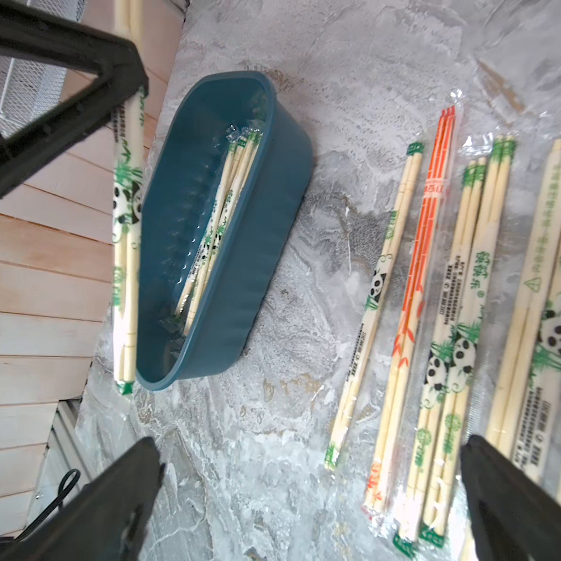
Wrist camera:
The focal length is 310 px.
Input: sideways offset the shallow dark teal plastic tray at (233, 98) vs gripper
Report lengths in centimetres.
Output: Relative to the jaws, the side-to-side position of the shallow dark teal plastic tray at (233, 98) is 7.9 centimetres to the left.
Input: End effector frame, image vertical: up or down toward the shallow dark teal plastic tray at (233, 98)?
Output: Aiming the end effector at the shallow dark teal plastic tray at (233, 98) requires, in the camera image, a move up.
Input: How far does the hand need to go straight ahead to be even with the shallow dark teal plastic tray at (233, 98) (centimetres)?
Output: For the fingertips to be even with the shallow dark teal plastic tray at (233, 98), the arm must advance 27.1 centimetres.
